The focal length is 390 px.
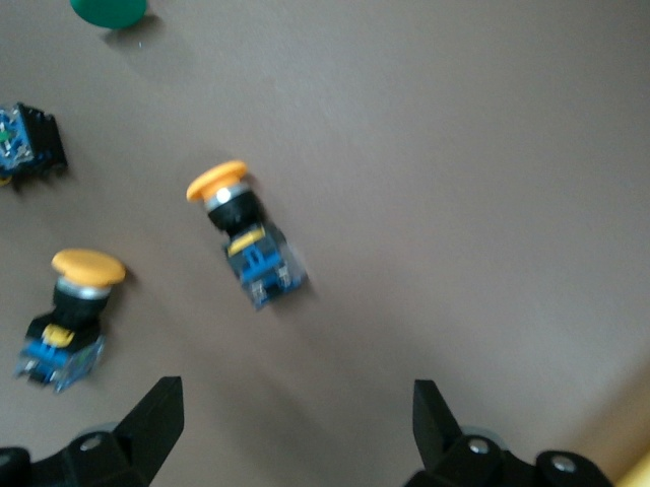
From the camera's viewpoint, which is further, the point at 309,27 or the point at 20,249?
the point at 20,249

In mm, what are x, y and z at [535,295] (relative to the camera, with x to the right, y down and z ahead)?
(130, 32, 243)

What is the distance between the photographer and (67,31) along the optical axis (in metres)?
0.241

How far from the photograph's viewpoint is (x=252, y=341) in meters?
0.254

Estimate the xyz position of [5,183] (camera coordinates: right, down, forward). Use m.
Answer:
(-0.198, -0.038, 0.239)

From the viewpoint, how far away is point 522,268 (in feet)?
0.794

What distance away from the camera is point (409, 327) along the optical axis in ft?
0.815

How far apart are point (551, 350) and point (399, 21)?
0.731ft

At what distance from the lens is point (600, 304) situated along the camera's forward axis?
0.242 metres

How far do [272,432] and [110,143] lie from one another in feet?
0.702

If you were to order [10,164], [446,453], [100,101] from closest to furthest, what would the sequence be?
[446,453] < [10,164] < [100,101]

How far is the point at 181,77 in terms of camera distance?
24.0 centimetres

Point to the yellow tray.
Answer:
(641, 478)

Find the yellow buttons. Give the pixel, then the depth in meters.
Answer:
(70,314), 0.227 meters

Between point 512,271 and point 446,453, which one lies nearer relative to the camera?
point 446,453

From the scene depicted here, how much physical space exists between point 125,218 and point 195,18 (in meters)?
0.131

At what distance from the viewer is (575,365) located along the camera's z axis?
0.807ft

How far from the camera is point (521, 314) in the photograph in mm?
245

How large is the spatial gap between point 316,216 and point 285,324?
0.234 ft
